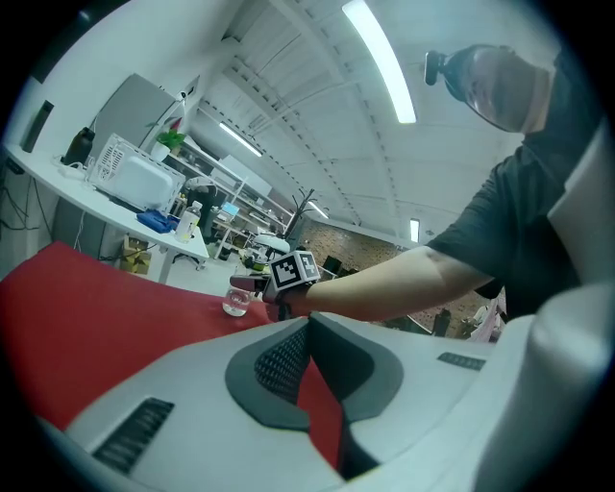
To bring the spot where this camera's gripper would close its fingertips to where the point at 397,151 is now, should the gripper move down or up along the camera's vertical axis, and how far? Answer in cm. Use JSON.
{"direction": "up", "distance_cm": 149.4}

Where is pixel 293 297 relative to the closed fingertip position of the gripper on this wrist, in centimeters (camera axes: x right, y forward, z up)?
(-3.8, 15.9, -4.7)

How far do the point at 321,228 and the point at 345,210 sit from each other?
4.631 ft

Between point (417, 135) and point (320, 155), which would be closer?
point (417, 135)

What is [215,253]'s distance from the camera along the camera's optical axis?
107.42 inches

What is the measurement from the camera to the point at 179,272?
4.768 feet

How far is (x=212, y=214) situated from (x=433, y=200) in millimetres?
3823

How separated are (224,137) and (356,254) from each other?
5.35m

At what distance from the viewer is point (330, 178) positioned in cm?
346.3

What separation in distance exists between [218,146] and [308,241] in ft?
15.22

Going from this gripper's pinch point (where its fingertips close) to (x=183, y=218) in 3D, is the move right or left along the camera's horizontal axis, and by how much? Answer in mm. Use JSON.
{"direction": "left", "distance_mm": 547}

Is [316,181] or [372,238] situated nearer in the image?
[316,181]

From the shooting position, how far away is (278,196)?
193.35 inches

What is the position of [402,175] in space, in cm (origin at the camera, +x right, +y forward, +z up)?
(166.4, 219.6, 125.3)

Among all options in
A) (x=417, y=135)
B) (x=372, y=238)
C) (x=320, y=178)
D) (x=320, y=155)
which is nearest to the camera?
(x=417, y=135)

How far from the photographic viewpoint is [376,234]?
4636 mm

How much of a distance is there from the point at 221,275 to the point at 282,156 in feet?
10.46

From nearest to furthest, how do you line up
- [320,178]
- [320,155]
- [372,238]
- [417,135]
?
[417,135], [320,155], [320,178], [372,238]

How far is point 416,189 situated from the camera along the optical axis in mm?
2303

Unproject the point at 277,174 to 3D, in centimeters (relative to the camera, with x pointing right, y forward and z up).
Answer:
(-104.8, 442.0, 232.2)

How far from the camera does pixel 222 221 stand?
2.55m

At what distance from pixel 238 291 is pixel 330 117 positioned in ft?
8.47

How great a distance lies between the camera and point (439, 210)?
94.17 inches

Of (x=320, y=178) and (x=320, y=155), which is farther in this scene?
(x=320, y=178)

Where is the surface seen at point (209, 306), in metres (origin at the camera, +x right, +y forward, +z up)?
(-0.259, 0.316, -0.158)

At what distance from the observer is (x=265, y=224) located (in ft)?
13.56

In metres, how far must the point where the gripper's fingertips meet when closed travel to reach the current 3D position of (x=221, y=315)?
0.33
